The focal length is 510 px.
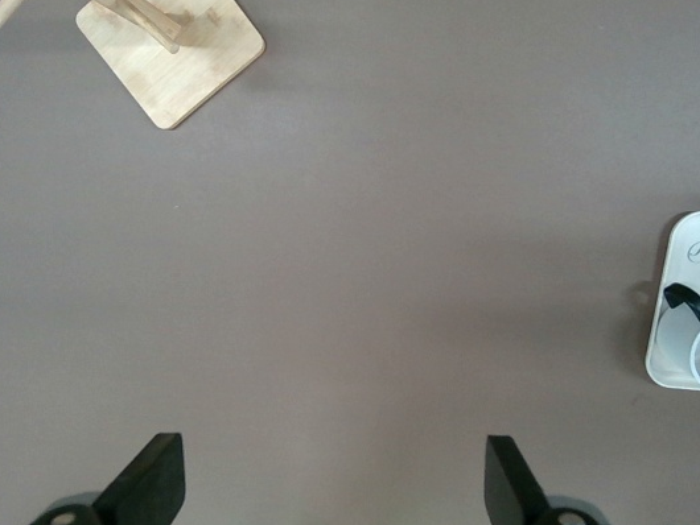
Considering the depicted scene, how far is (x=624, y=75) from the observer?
0.572 m

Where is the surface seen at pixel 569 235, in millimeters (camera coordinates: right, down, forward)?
(265, -33, 607)

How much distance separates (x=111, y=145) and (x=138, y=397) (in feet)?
1.071

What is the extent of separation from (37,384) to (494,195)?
25.34 inches

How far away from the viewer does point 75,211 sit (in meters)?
0.646

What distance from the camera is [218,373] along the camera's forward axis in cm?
67.0

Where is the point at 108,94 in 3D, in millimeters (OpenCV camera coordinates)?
(-287, -201, 619)

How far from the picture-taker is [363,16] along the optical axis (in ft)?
1.912

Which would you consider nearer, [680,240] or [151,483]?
[151,483]

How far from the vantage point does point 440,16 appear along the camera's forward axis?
0.577 metres

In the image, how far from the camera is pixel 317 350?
654mm

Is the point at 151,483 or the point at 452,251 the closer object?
the point at 151,483

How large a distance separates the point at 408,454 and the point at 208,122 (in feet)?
1.613

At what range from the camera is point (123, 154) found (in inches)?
24.80

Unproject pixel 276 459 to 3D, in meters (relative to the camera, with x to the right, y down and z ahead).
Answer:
(-0.098, 0.265, 0.685)

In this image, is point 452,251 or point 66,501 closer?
point 452,251

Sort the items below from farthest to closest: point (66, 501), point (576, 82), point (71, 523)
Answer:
point (66, 501) > point (576, 82) > point (71, 523)

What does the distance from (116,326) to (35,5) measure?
0.392 meters

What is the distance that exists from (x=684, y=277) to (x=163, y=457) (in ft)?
2.136

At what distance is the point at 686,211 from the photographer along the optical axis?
0.593 meters

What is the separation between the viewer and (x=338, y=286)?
2.094 ft

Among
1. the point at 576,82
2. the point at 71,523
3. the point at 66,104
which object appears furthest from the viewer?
the point at 66,104

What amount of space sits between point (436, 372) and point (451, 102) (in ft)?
1.088
